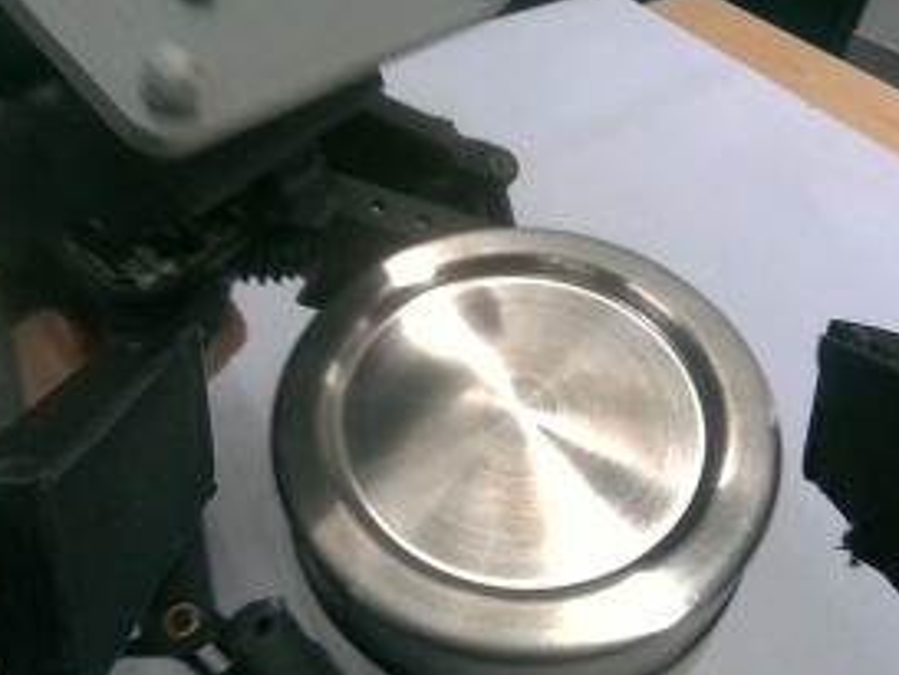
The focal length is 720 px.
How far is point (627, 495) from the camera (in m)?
0.102
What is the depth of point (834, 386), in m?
0.088
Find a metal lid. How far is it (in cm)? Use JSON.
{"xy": [528, 432], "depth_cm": 10.8}
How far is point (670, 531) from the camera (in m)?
0.098
